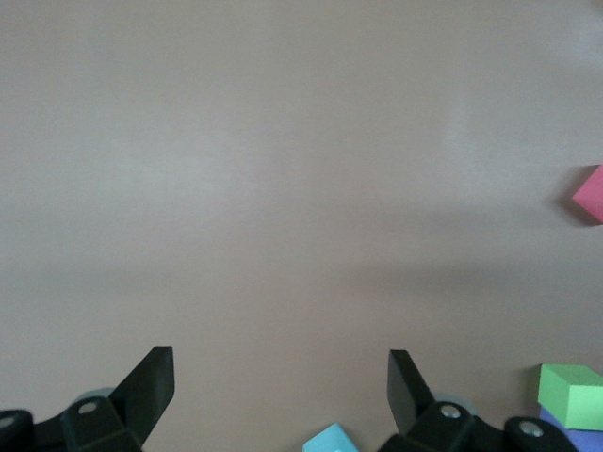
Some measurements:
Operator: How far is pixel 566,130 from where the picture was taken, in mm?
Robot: 494
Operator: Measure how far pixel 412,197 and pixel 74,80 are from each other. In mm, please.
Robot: 498
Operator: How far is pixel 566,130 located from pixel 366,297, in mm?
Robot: 356
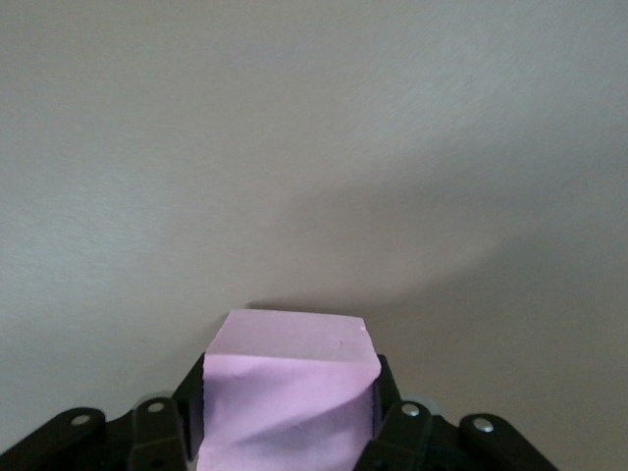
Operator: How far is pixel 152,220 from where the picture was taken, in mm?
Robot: 189
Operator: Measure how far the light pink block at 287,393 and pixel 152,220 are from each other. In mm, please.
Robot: 113
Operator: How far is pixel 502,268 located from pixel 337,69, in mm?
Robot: 134
